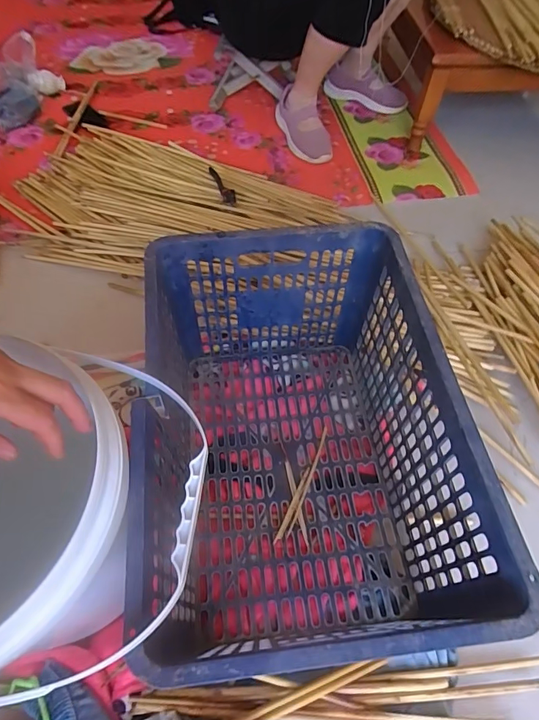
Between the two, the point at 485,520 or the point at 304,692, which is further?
the point at 304,692

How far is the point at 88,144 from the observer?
44.36 inches

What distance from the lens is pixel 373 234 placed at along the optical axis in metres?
0.595

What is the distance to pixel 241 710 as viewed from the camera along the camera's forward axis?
18.46 inches

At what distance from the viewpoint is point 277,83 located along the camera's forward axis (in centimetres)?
130.1

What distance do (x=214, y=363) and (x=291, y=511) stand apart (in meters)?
0.307

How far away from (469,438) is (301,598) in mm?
331

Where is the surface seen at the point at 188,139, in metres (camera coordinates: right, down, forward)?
(-0.226, -0.609, 1.201)

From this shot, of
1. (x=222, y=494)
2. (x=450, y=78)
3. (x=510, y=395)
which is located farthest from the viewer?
(x=450, y=78)

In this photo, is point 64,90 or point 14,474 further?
point 64,90

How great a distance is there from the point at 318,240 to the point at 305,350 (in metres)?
0.253

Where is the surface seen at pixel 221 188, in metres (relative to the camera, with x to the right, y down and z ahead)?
(-0.117, -0.410, 1.036)

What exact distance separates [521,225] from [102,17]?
164.2 centimetres

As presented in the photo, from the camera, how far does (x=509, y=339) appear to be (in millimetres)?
788

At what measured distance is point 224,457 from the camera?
0.676 m

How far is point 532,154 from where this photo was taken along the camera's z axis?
1424 millimetres

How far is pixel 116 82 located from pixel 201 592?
1453mm

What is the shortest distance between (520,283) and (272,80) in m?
0.909

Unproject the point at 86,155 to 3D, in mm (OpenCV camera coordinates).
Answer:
(-476, -526, 1110)

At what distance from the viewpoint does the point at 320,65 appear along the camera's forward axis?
3.459ft

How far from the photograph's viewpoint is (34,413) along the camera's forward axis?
0.991 ft

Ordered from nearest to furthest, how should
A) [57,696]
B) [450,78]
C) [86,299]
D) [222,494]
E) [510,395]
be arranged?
[57,696] < [222,494] < [510,395] < [86,299] < [450,78]

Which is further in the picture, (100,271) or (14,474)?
(100,271)
